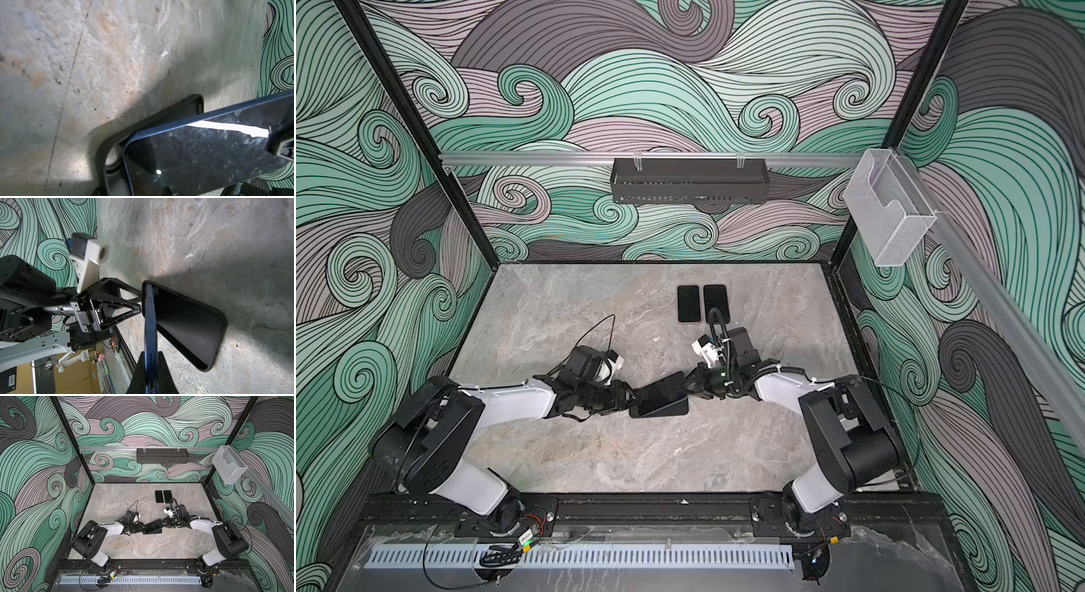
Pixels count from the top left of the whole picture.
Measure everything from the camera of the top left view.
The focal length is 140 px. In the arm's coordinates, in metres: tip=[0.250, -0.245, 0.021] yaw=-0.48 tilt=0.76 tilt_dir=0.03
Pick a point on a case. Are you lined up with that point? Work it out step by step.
Case: pixel (108, 192)
Spot straight below the gripper: (120, 185)
Gap right in the picture ≈ -0.013 m
Gap up in the picture ≈ 0.003 m
Picture right, in the arm's axes = (cos(yaw), sin(yaw)) = (cos(-0.48), sin(-0.48)) = (0.887, -0.462)
Picture up, in the arm's axes = (-sin(yaw), cos(yaw)) = (0.462, 0.887)
Move = gap right × picture right + gap up × picture up = -0.013 × (0.887, -0.462) + 0.003 × (0.462, 0.887) = (-0.010, 0.009) m
Target = tip + move = (0.250, -0.245) + (-0.010, 0.009) = (0.240, -0.236) m
Distance to move = √((-0.010)² + 0.009²) = 0.013 m
Lined up (within 0.02 m)? 0.013 < 0.02, so yes
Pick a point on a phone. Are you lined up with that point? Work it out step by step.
Phone: pixel (203, 154)
Spot straight below the gripper: (120, 185)
Gap right in the picture ≈ 0.050 m
Gap up in the picture ≈ 0.021 m
Picture right, in the arm's axes = (cos(yaw), sin(yaw)) = (cos(-0.48), sin(-0.48)) = (0.887, -0.462)
Picture up, in the arm's axes = (-sin(yaw), cos(yaw)) = (0.462, 0.887)
Move = gap right × picture right + gap up × picture up = 0.050 × (0.887, -0.462) + 0.021 × (0.462, 0.887) = (0.054, -0.004) m
Target = tip + move = (0.250, -0.245) + (0.054, -0.004) = (0.304, -0.249) m
Distance to move = √(0.054² + (-0.004)²) = 0.054 m
Lined up (within 0.02 m)? 0.054 ≥ 0.02, so no
